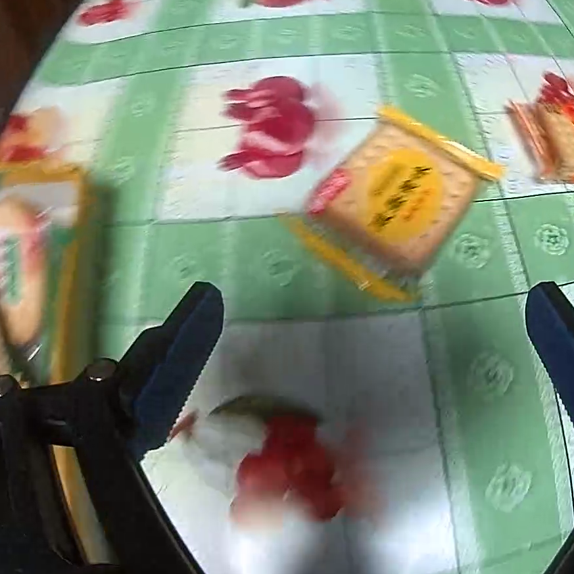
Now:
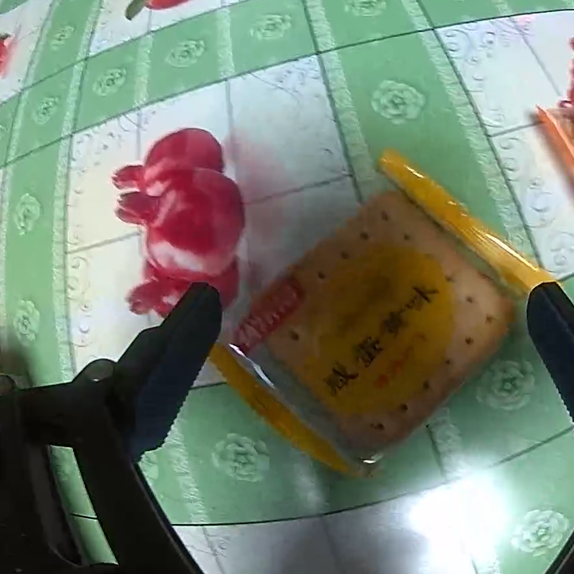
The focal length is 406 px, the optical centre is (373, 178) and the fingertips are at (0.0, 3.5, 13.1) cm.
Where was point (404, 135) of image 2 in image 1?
[422, 103]
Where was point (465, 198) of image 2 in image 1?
[455, 141]
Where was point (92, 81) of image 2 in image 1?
[211, 38]
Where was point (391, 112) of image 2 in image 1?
[416, 90]
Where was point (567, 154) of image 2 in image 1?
[526, 129]
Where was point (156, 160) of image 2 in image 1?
[260, 89]
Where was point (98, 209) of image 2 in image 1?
[207, 109]
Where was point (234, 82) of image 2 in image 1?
[318, 58]
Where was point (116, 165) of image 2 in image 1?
[226, 87]
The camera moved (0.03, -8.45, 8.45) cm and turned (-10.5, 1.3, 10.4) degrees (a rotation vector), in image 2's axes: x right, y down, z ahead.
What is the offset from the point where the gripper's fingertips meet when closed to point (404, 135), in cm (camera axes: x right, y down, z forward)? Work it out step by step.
In image 1: (422, 103)
Lens distortion: small
With the camera's turn undone = (422, 103) rotated by (10.5, -1.3, -10.4) degrees = (393, 16)
Disparity in y = 16 - 135 = -119 px
Pixels from centre = 16 - 178 = -162 px
Depth = (focal length * move down - pixels from centre * move ahead) / disparity = (406 * (-8.45) - (-162) * 8.45) / (-119) = (-3430.7 - (-1368.9)) / (-119) = -2061.8 / (-119) = 17.3 cm
Right of the camera = (x - centre x) * depth / focal length = (404 - 373) * 17.3 / 406 = 1.3 cm
Down from the camera = (y - centre y) * depth / focal length = (135 - 178) * 17.3 / 406 = -1.8 cm
From the fingertips = (right, down, depth) - fingertips = (1.3, -1.8, 17.3) - (0.0, 3.5, 13.1) = (1.3, -5.3, 4.2) cm
Is that point where the fingertips would close? no
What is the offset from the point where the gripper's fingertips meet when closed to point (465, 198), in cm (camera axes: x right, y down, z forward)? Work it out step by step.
In image 1: (455, 141)
Lens distortion: small
With the camera's turn undone = (455, 141) rotated by (10.5, -1.3, -10.4) degrees = (433, 50)
Disparity in y = 50 - 198 = -148 px
Pixels from centre = 50 - 178 = -128 px
Depth = (focal length * move down - pixels from centre * move ahead) / disparity = (406 * (-8.45) - (-128) * 8.45) / (-148) = (-3430.7 - (-1081.6)) / (-148) = -2349.1 / (-148) = 15.9 cm
Right of the camera = (x - centre x) * depth / focal length = (465 - 373) * 15.9 / 406 = 3.6 cm
Down from the camera = (y - centre y) * depth / focal length = (198 - 178) * 15.9 / 406 = 0.8 cm
From the fingertips = (right, down, depth) - fingertips = (3.6, 0.8, 15.9) - (0.0, 3.5, 13.1) = (3.6, -2.7, 2.8) cm
Is that point where the fingertips would close? no
